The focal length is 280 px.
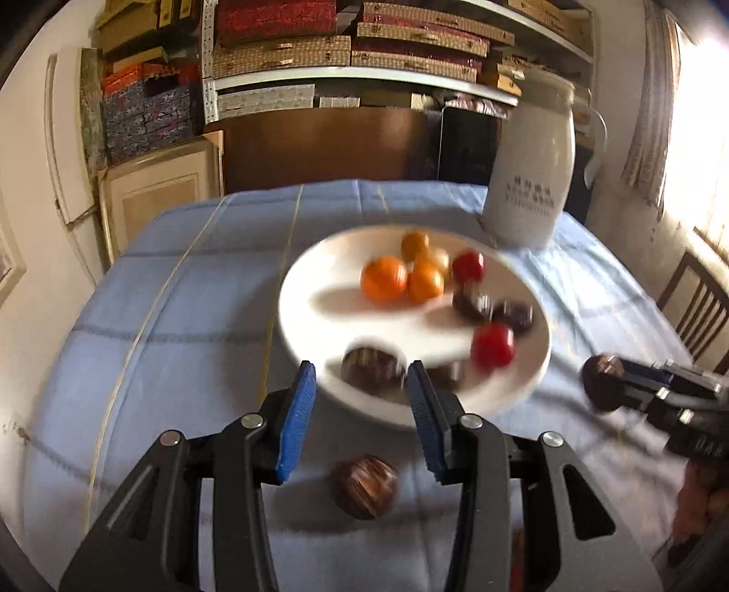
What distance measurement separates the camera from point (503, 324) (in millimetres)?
238

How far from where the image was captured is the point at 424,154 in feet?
3.383

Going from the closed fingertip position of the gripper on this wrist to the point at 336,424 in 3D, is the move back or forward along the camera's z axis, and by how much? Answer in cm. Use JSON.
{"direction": "forward", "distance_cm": 5.8}

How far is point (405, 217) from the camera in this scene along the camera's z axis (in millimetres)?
447

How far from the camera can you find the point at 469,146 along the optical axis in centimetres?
97.1

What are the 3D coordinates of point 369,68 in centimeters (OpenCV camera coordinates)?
(3.3, -87.9, 79.2)

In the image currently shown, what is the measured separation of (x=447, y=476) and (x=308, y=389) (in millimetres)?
62

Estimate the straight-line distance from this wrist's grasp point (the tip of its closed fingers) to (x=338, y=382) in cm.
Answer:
5.9

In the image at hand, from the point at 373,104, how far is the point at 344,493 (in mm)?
1244

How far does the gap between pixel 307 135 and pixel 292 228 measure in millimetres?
745

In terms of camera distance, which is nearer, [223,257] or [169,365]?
[169,365]

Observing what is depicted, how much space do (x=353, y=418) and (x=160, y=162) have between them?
118.3cm

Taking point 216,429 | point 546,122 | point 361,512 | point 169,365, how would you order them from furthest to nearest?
1. point 546,122
2. point 169,365
3. point 216,429
4. point 361,512

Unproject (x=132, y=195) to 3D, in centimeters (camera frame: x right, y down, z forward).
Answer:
(-96.2, -44.2, 82.5)

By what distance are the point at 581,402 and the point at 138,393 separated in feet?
1.339

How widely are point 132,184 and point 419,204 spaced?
45.37 inches

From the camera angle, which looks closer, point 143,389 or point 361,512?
point 361,512

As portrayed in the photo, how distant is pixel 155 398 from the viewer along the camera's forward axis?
0.601 feet

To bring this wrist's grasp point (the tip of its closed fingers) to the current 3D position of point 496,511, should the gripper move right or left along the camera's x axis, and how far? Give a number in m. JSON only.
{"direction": "right", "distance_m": 0.029}

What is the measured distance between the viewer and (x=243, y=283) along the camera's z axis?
0.998 feet

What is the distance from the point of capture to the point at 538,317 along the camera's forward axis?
23.2cm

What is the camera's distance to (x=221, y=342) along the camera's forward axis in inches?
9.35

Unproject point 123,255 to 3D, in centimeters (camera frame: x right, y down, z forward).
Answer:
(-39.5, -7.4, 33.7)

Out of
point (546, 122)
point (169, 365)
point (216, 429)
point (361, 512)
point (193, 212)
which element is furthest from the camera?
point (193, 212)

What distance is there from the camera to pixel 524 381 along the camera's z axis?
18.4 cm

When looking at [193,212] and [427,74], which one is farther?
[427,74]

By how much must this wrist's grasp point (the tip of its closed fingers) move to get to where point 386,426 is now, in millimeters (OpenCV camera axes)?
(19, 57, 57)
